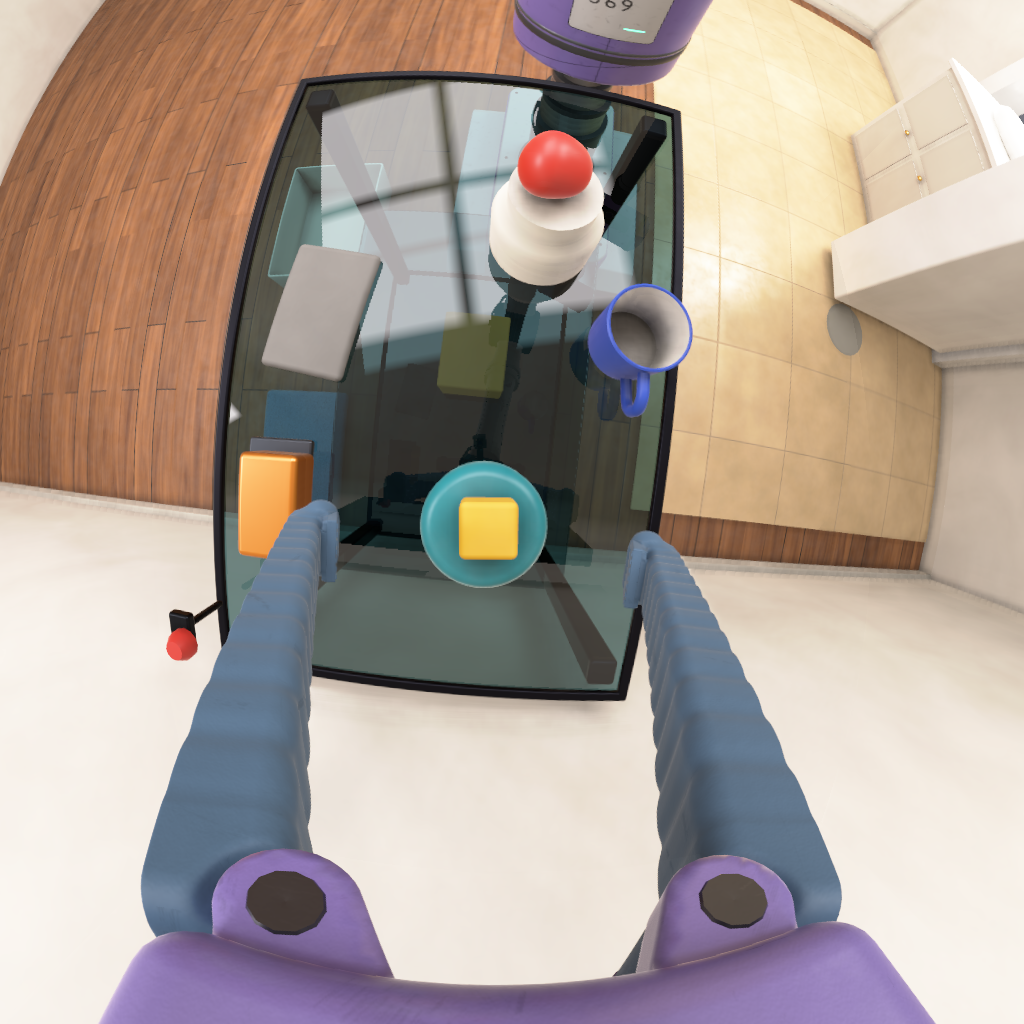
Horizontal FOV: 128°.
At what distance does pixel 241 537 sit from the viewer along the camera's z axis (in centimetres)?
36.2

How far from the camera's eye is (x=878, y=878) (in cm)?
19.9

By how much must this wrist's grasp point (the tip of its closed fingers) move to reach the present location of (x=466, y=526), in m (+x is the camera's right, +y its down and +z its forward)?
(-0.015, -0.015, 0.040)

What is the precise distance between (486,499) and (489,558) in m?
0.047

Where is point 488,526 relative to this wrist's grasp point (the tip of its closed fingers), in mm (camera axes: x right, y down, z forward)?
(1, -15, 42)

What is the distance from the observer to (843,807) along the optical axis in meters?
0.297

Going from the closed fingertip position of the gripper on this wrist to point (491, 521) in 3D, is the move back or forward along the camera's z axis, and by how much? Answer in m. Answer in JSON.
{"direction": "forward", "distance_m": 0.041}

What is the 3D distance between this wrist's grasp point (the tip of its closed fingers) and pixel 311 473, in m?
0.202

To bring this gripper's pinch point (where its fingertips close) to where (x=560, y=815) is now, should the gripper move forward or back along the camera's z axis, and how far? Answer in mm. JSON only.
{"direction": "forward", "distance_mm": 22}

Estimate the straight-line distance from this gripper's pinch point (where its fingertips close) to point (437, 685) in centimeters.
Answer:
22.2

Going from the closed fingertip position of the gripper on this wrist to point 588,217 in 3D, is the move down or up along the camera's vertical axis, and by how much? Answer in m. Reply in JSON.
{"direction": "up", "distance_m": 0.254}

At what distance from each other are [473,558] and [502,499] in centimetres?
5.2

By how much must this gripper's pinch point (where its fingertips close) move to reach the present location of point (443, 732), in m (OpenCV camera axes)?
(-0.051, 0.200, 0.127)

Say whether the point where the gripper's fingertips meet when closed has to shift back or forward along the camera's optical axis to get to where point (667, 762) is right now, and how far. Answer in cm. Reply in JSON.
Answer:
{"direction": "back", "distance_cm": 20.1}

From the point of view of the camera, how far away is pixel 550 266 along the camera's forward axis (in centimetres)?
35.2

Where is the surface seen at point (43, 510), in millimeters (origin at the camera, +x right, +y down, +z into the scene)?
(-1525, -5, 931)

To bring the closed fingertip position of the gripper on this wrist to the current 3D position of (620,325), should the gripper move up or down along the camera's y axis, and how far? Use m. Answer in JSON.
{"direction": "up", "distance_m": 0.205}

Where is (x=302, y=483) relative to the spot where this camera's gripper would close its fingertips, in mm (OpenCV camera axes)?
(-166, -51, 74)

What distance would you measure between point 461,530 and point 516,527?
42 millimetres

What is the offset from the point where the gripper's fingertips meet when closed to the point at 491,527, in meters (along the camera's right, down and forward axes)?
(0.004, -0.014, 0.042)
